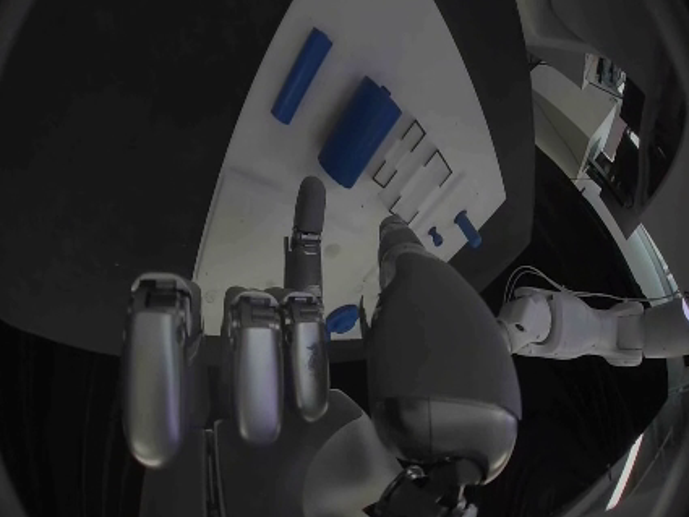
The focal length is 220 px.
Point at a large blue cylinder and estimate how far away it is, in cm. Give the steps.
Pixel: (370, 114)
Edge pixels: (331, 176), (386, 89)
Size in the image = sqrt((386 - 331)**2 + (176 - 89)**2) = 103 px
Actual size ~ 6.0 cm
Distance from the camera = focal length * actual size / size in the image = 220 * 6.0 / 103 = 12.8 cm
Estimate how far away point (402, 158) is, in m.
0.176
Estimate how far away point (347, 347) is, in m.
0.497
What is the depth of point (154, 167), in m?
0.127
